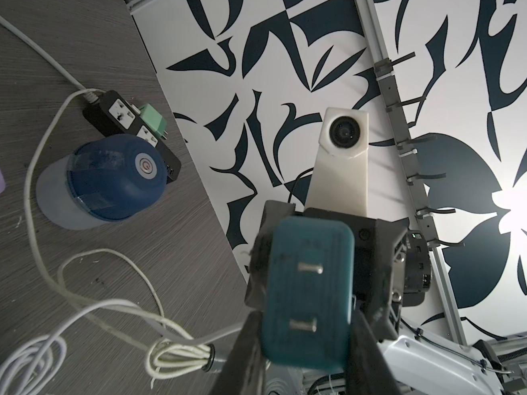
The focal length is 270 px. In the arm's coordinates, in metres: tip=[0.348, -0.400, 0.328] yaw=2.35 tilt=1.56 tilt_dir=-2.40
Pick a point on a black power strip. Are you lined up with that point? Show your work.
Black power strip: at (109, 115)
Going straight down, the gripper lands: left of the picture
Error right in the picture ≈ -0.086 m (as if seen from straight overhead; perspective puts the point's pixel right of the landing spot)
Error up in the picture ≈ 0.317 m
Picture right, in the arm's axes = (cos(yaw), sin(yaw)) = (cos(2.35), sin(2.35)) = (-0.703, 0.711)
Picture up, in the arm's axes = (-sin(yaw), cos(yaw)) = (-0.711, -0.703)
Move = error right * picture right + error up * picture up = -0.086 * (-0.703, 0.711) + 0.317 * (-0.711, -0.703) = (-0.165, -0.284) m
Goal = tip + move = (0.348, -0.400) + (-0.165, -0.284) = (0.183, -0.684) m
Length of the move = sqrt((-0.165)^2 + (-0.284)^2) = 0.328 m
Lined up (within 0.02 m)? 0.328 >= 0.02, so no
